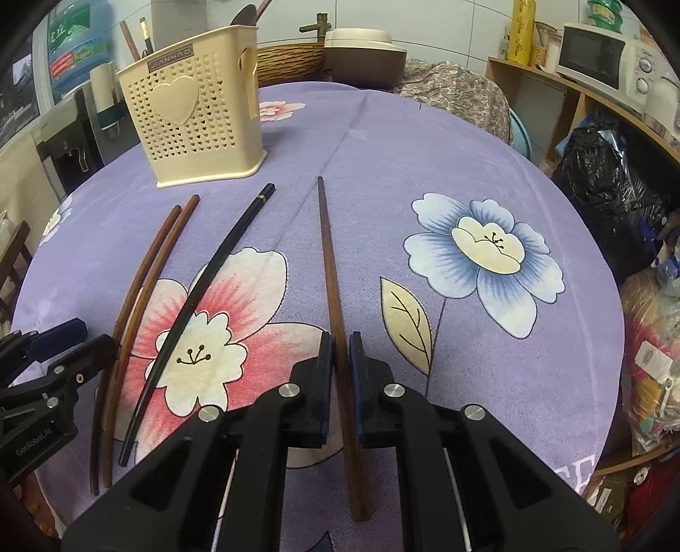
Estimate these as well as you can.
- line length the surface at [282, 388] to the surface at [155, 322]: 114 mm
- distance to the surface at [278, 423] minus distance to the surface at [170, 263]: -102 mm
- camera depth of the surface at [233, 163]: 230 mm
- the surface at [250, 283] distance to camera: 156 mm
